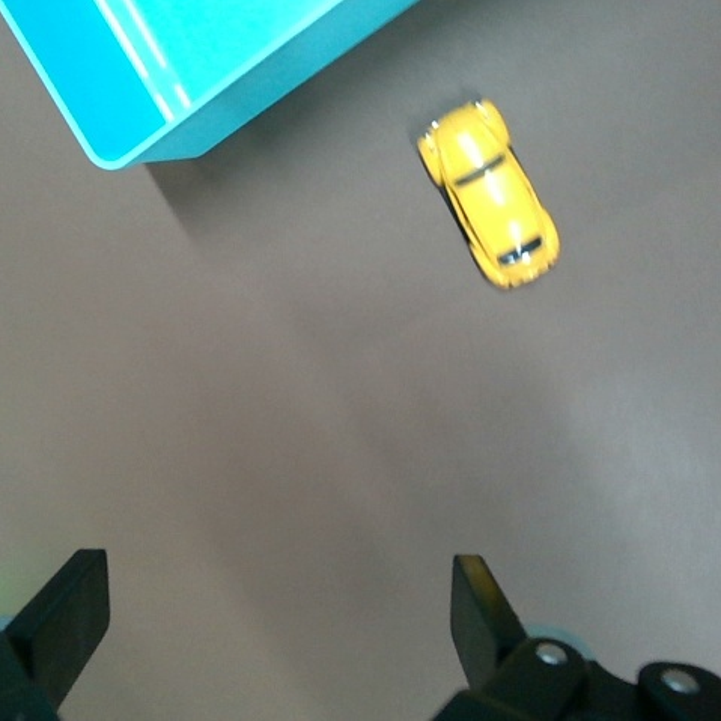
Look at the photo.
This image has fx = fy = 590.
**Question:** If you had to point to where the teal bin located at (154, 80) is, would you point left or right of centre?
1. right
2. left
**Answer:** 2.

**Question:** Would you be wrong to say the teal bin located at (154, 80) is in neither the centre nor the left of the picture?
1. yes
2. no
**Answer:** 1.

